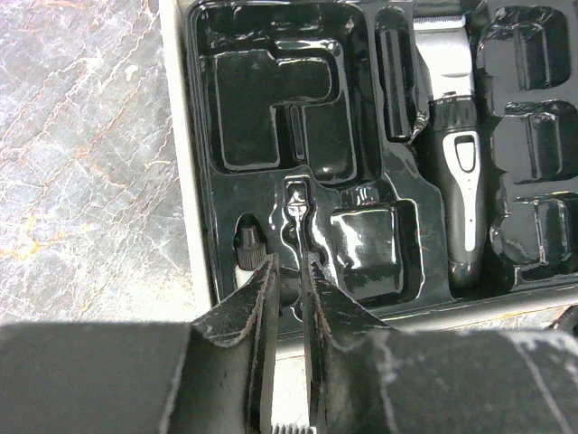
Tell me the distance between the spot at pixel 537,27 and the spot at pixel 387,279. (Unit: mm) Tell me briefly.
I get 201 millimetres.
Find the distance between the spot at pixel 537,27 and the camera. (Unit: mm) Tell me briefly.
240 millimetres or so.
Give me the range from the camera to the spot at pixel 498,15. (Unit: mm) Tell me briefly.
The camera is 236 millimetres from the spot at pixel 498,15.
Find the depth of the spot at pixel 338,44. (Unit: mm) Tell me briefly.
Estimated at 231 millimetres.
